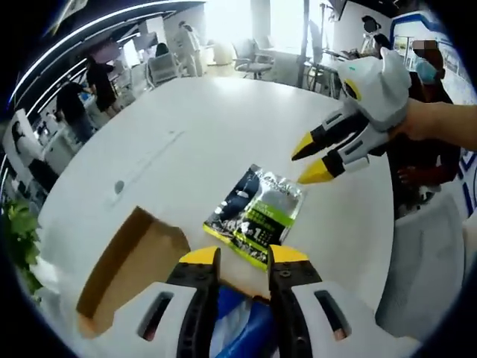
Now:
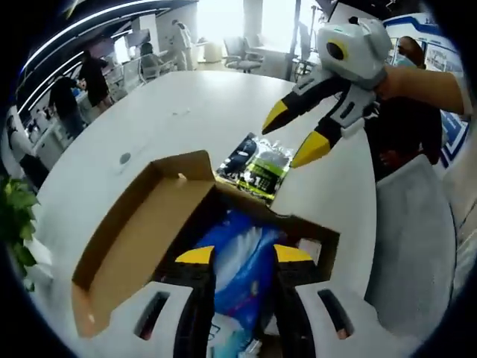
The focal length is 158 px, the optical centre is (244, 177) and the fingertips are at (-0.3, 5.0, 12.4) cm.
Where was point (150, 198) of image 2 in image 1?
[141, 244]
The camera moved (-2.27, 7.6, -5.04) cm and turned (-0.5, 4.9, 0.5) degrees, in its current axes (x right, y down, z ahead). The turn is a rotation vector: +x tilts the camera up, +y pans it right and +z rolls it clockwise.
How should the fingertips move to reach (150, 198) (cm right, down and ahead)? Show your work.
Same point in image 1: (141, 244)
Lens distortion: too large to triangulate
Depth by eye ≈ 23.2 cm
Right of the camera ≈ -16.0 cm
Down from the camera ≈ 3.6 cm
From the fingertips = (right, down, depth) - fingertips = (-16.0, 3.6, 23.2) - (-0.3, 5.0, 12.4) = (-15.7, -1.4, 10.8) cm
Between the fingers? no
